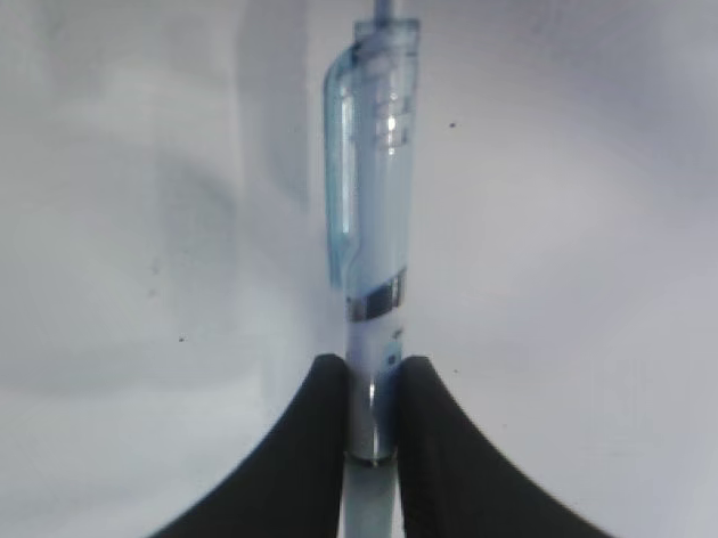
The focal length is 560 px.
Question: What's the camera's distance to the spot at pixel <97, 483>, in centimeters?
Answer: That's 16.4 centimeters.

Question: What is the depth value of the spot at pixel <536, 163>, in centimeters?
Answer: 14.2 centimeters.

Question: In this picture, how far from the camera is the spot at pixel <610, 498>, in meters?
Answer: The spot at pixel <610, 498> sits about 0.185 meters away.

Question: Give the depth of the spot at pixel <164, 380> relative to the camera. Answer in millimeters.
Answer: 154 millimeters.

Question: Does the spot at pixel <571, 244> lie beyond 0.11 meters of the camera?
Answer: yes

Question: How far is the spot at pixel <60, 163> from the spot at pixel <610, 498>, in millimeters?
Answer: Roughly 188 millimeters.

